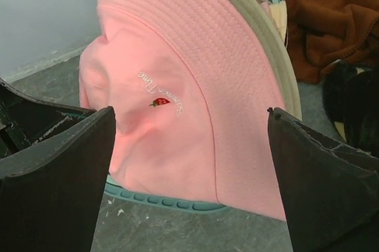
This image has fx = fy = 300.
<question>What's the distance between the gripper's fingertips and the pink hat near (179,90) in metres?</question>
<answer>0.106 m</answer>
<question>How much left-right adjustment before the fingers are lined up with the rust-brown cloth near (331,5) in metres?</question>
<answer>0.218 m right</answer>
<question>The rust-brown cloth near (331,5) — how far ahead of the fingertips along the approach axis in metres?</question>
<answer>0.312 m</answer>
